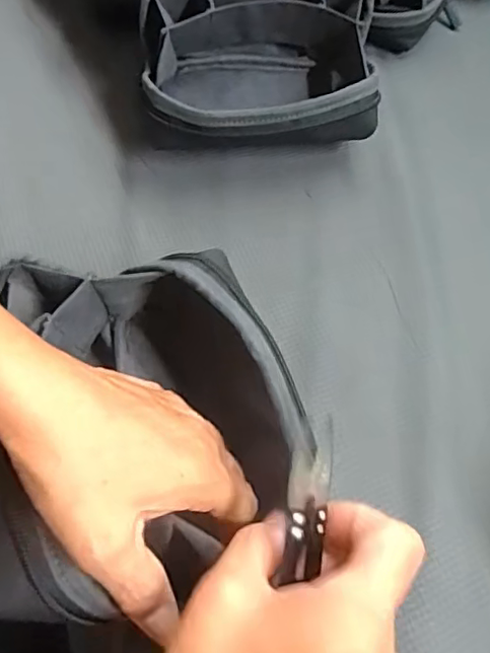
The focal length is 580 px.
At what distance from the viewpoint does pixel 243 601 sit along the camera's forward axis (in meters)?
0.209

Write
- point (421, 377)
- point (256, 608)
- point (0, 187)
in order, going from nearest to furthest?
point (256, 608)
point (421, 377)
point (0, 187)

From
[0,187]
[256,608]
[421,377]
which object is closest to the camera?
[256,608]

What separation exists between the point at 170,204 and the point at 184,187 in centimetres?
1.7

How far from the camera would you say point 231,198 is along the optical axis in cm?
41.3

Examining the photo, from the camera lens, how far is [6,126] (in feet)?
1.445

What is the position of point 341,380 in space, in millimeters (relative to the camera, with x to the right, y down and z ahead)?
(58, 29, 362)

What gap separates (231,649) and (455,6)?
557 mm

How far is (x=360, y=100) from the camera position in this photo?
37.6 cm

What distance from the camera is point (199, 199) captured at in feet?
1.360

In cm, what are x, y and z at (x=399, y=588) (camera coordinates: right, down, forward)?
(5.0, 8.3, 20.5)

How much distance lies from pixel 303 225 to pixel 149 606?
0.263 meters

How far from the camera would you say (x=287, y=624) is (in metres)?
0.200

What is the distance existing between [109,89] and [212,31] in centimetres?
11.2

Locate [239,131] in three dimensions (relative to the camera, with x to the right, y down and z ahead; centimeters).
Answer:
(-0.4, -13.2, 36.8)

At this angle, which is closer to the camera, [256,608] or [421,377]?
[256,608]

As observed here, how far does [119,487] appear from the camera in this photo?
21.4 centimetres

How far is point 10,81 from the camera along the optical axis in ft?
1.526

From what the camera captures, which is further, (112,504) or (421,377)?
(421,377)

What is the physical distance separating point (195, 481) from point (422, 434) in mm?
173

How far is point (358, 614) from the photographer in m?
0.195

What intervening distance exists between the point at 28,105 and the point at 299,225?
0.248 meters

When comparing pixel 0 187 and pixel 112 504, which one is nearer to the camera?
pixel 112 504
